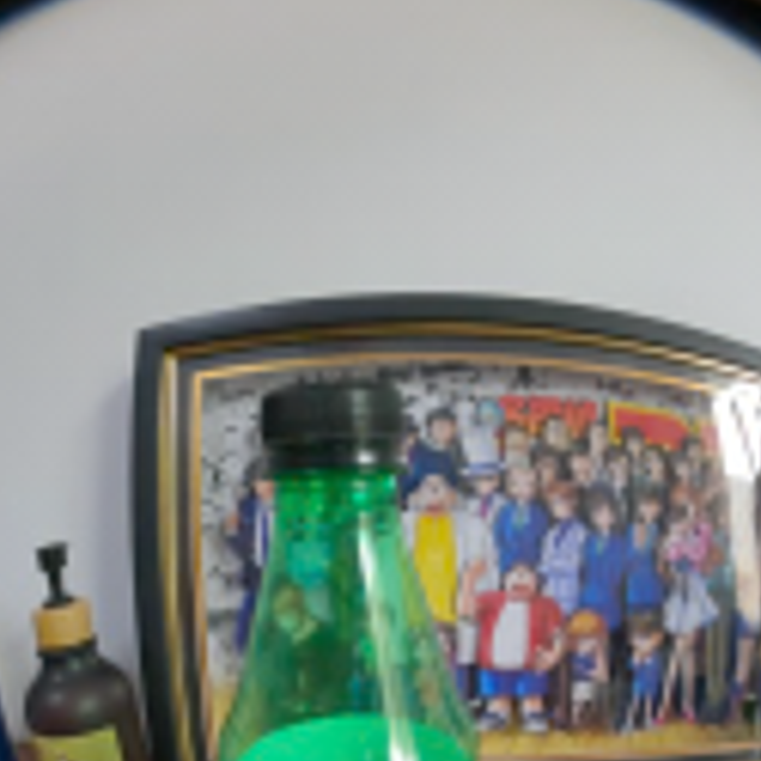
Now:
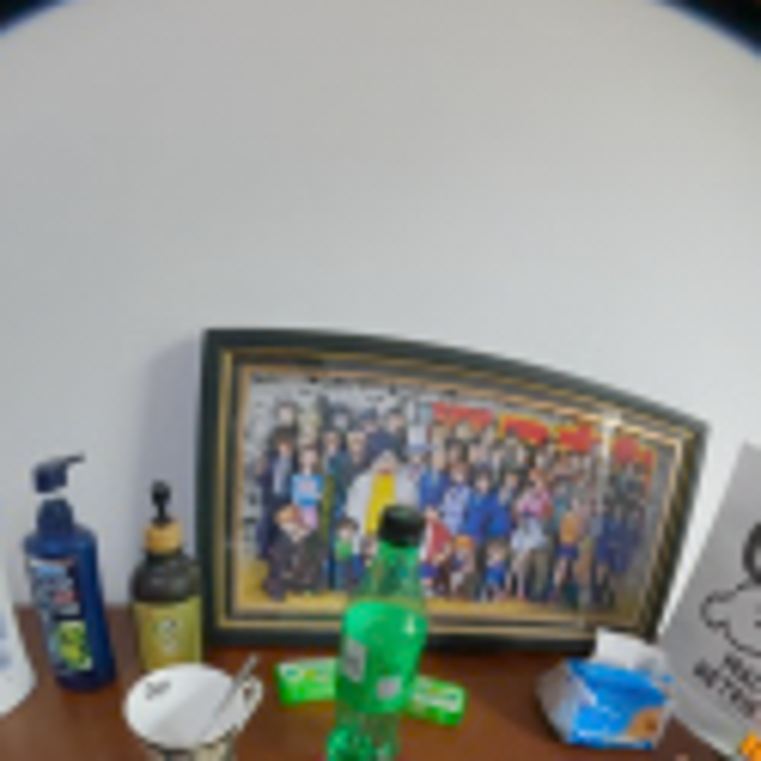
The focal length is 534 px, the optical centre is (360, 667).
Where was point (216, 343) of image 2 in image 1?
[152, 345]
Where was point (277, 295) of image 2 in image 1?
[252, 293]
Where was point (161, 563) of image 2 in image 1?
[59, 667]
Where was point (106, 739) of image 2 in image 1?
out of view
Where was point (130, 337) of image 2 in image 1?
[81, 381]
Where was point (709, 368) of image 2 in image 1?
out of view
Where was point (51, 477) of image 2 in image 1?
out of view
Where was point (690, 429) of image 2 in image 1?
out of view
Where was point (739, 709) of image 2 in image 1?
out of view
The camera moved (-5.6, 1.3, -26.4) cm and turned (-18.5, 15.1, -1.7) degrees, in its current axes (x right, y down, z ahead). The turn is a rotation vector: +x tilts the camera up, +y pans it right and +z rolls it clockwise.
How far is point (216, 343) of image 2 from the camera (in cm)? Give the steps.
Match in image 1: (152, 345)
Lens distortion: too large to triangulate
Depth ≈ 42.7 cm
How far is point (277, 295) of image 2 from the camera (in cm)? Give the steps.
Match in image 1: (252, 293)
Lens distortion: too large to triangulate
Depth ≈ 45.6 cm
